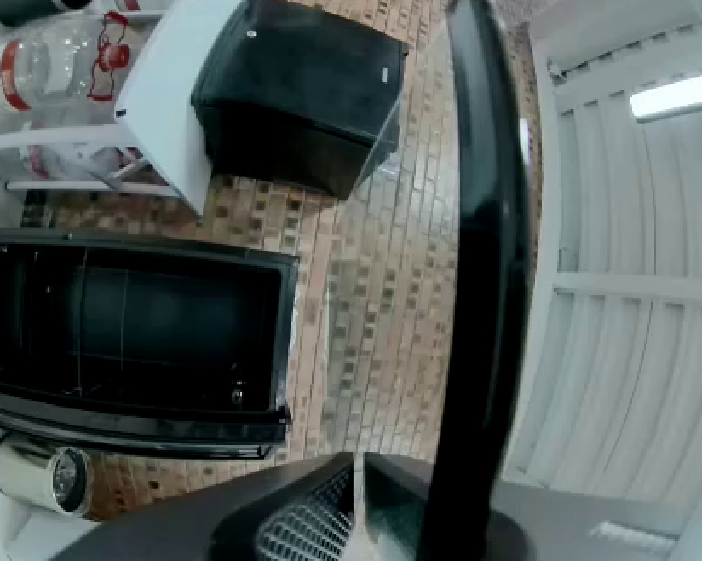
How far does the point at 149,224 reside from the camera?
762 millimetres

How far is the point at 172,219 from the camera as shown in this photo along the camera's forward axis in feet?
2.60

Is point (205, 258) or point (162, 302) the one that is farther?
point (162, 302)

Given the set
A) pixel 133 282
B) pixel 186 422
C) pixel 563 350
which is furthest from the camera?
pixel 563 350

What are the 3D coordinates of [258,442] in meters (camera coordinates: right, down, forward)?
(-0.193, 0.321, 0.439)

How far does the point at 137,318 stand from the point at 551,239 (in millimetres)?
2191

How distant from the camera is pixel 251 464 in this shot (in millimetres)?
838

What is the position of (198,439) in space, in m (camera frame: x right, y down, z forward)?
(-0.303, 0.297, 0.399)

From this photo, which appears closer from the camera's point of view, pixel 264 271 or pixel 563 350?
pixel 264 271

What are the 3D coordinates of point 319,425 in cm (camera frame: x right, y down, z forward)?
(-13.4, 58.8, 94.0)

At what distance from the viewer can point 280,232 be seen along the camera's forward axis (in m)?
0.91

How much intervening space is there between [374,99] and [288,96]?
209 mm

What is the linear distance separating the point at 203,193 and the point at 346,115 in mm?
531

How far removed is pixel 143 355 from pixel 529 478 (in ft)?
8.13

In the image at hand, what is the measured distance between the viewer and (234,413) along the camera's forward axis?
47.2cm

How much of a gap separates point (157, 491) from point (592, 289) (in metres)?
2.58

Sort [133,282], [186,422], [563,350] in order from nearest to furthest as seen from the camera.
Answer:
[186,422] < [133,282] < [563,350]

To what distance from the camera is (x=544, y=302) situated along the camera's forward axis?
1.45 meters

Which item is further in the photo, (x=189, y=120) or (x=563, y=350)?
(x=563, y=350)

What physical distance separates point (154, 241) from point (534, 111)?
2.26 m

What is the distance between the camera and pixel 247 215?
0.88m

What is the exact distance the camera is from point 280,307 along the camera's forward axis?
0.53m

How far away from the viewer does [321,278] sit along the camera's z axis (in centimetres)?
95.9
